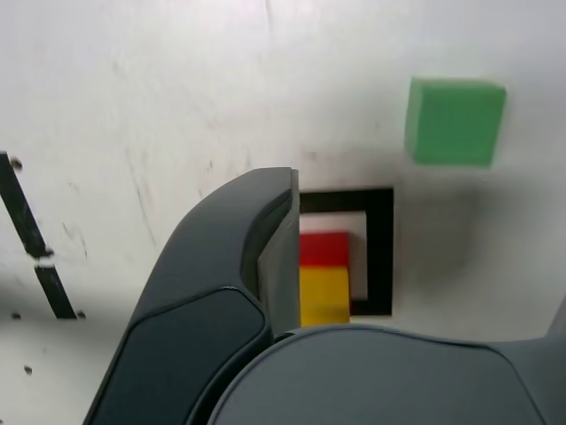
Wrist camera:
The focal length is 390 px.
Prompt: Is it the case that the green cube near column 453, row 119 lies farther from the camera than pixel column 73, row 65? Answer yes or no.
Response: No

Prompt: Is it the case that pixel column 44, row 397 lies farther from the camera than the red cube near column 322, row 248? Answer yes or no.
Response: Yes

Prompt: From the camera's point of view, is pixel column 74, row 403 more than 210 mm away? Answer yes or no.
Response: Yes

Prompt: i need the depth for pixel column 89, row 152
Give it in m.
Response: About 0.273 m

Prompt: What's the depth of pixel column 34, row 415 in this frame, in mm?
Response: About 407 mm

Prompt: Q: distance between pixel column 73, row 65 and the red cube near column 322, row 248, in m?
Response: About 0.197 m

